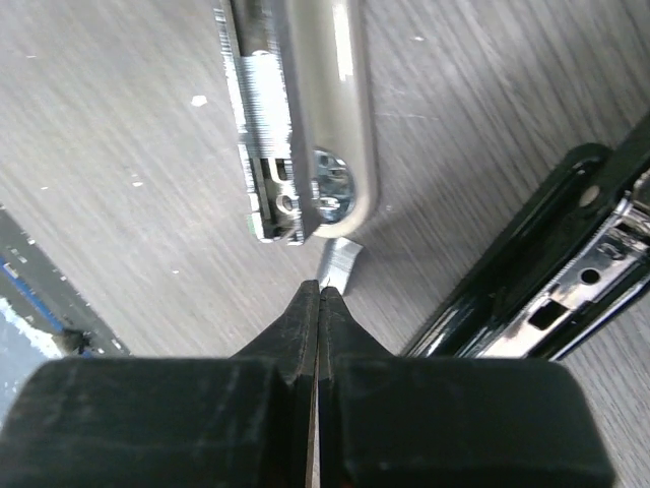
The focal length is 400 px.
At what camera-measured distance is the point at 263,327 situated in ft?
0.666

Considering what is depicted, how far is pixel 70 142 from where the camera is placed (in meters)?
0.193

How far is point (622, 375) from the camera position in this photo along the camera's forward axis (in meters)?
0.134

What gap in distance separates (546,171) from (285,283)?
0.368 ft

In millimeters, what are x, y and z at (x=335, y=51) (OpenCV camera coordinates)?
(3, -58, 119)

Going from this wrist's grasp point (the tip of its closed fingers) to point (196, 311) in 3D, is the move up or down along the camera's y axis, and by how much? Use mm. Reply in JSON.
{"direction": "down", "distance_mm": 20}

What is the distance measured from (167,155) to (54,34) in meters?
0.066

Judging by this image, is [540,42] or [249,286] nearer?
[540,42]

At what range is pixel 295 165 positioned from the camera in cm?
11.0

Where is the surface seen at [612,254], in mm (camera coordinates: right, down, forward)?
(66, 3, 90)

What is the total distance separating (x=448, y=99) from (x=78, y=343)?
1.031 ft

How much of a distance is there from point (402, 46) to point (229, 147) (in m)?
0.076

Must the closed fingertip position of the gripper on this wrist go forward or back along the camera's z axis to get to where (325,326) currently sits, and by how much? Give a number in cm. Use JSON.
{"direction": "back", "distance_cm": 5.0}

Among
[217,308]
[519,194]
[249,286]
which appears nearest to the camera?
[519,194]

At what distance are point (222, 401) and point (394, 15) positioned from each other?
4.36 inches

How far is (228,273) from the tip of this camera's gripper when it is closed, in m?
0.063

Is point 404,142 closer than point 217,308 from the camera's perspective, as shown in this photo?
Yes

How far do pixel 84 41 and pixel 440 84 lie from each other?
0.142 metres

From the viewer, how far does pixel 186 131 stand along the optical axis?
15.9 cm

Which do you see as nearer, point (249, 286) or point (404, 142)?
point (404, 142)

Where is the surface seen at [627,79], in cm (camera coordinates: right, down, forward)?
(7.2, -3.9, 9.5)

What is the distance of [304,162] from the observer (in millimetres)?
112

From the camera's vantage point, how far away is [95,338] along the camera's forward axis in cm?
29.4

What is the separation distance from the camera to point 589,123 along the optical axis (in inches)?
4.02

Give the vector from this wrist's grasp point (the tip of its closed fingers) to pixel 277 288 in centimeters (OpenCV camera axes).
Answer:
(-2.0, 0.3, 3.4)

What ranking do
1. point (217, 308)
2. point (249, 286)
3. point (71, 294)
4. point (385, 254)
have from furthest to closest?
point (71, 294) → point (217, 308) → point (249, 286) → point (385, 254)

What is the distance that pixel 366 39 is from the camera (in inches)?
4.51
